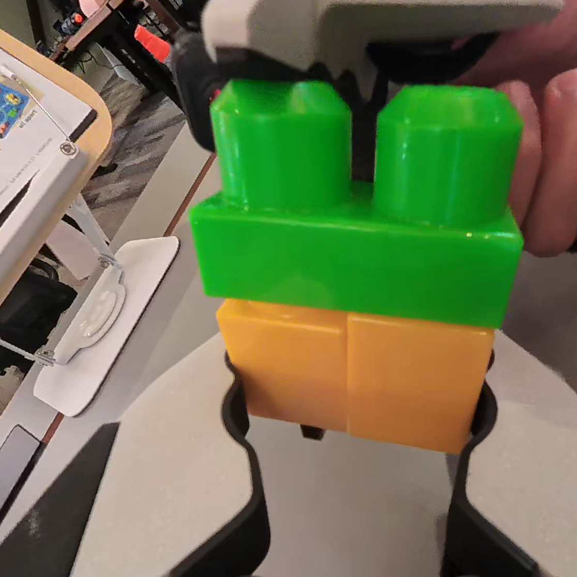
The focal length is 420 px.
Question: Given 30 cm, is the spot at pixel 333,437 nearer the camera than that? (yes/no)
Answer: yes

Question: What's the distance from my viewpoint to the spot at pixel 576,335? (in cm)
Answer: 17.2

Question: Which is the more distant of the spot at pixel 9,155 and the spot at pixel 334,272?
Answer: spot at pixel 9,155

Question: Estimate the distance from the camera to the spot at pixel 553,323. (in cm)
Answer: 18.2

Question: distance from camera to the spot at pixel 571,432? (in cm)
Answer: 7.2

